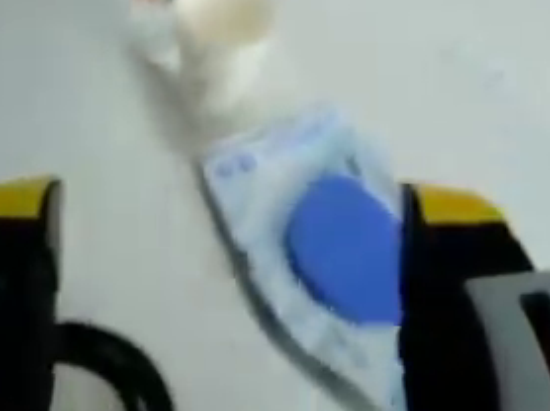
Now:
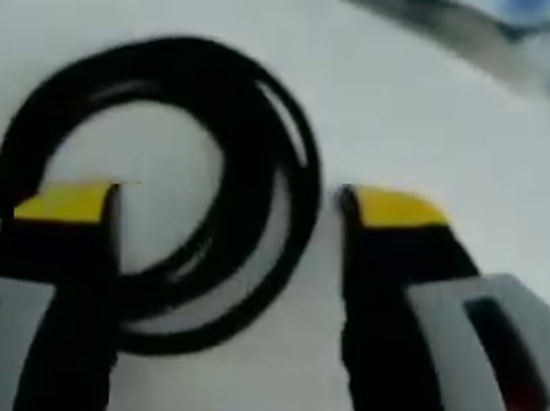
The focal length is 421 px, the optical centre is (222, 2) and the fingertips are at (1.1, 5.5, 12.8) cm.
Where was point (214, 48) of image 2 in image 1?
[146, 369]
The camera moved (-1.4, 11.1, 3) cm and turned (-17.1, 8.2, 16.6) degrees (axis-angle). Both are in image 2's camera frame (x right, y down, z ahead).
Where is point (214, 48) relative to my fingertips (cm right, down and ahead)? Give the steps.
In image 1: (146, 369)
Lens distortion: too large to triangulate
Depth ≈ 15.3 cm
Right of the camera = (x - centre x) · depth / focal length = (214 - 222) · 15.3 / 421 = -0.3 cm
Down from the camera = (y - centre y) · depth / focal length = (48 - 2) · 15.3 / 421 = 1.7 cm
Offset = (right, down, depth) - fingertips = (-0.3, 1.7, 15.3) - (1.1, 5.5, 12.8) = (-1.4, -3.8, 2.5) cm
Would the fingertips close on that exact spot? no
